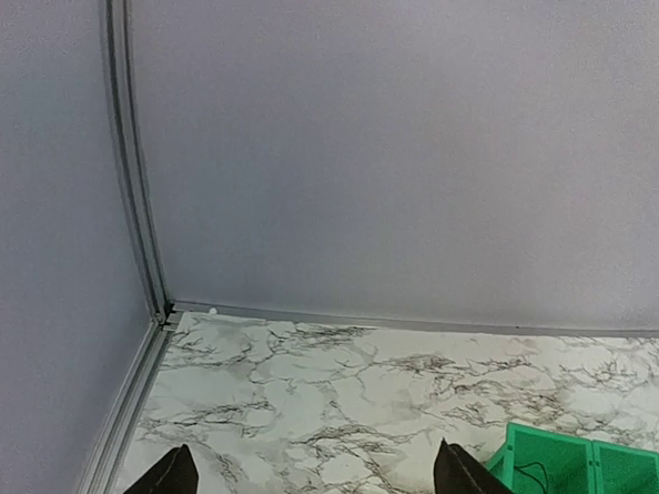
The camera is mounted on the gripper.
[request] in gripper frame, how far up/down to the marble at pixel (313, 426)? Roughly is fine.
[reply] 0.27 metres down
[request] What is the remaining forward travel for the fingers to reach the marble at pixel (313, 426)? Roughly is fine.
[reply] 0.26 metres
